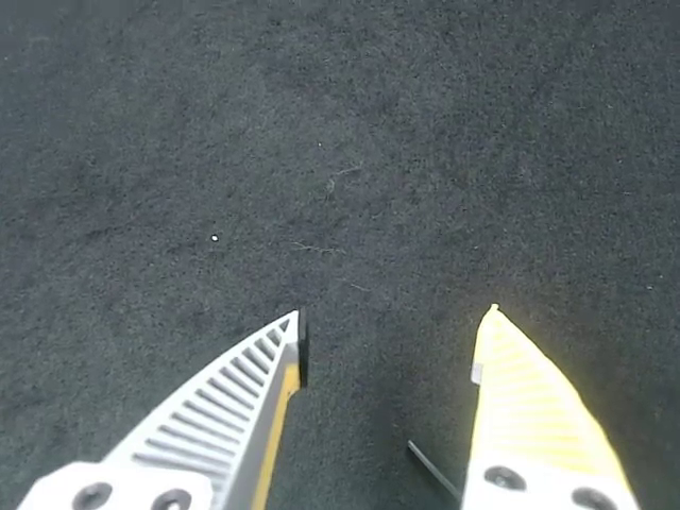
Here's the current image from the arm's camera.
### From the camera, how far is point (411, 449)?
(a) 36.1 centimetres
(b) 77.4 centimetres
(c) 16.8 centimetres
c

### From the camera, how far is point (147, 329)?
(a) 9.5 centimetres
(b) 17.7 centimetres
b

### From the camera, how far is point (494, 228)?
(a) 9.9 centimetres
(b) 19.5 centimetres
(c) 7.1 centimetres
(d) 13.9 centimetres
b

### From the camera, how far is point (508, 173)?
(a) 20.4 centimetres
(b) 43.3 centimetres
a

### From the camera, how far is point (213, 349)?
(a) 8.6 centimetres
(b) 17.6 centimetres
b

